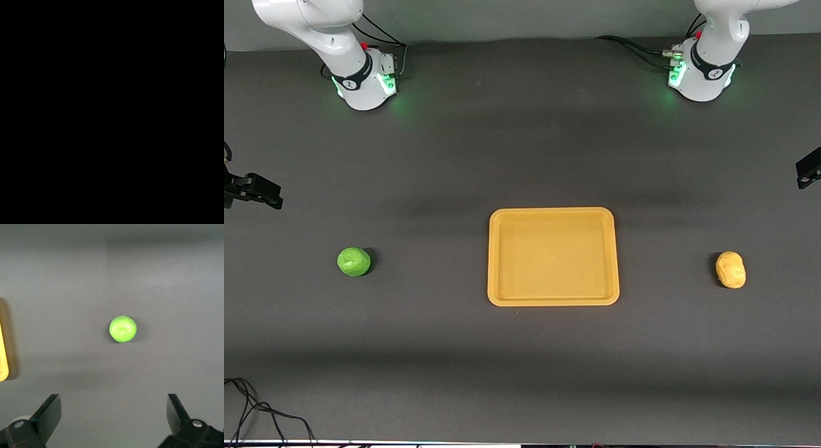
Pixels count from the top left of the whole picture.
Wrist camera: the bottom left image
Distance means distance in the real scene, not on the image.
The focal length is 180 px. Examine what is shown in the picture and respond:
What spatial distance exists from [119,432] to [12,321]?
0.502 m

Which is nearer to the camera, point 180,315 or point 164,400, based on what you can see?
point 180,315

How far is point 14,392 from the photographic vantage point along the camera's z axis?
613mm

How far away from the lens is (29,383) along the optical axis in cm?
60.3

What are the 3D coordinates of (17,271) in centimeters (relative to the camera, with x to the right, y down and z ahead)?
(-27.4, -18.7, 53.9)

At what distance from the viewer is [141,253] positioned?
0.508 m

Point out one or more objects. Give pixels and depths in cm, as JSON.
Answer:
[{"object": "apple", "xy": [122, 328], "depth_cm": 47.5}]

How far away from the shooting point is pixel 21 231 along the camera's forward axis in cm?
51.9

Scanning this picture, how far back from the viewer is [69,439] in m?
0.634

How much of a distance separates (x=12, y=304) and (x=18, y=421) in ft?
1.741

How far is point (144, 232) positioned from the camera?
1.632ft

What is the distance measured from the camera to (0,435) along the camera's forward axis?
0.349 ft

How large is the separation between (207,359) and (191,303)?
7.25 inches

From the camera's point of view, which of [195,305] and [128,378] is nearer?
[195,305]

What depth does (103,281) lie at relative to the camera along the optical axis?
52.9 cm

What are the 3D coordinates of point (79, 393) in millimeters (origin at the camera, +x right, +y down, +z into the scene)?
(-105, 190, 599)
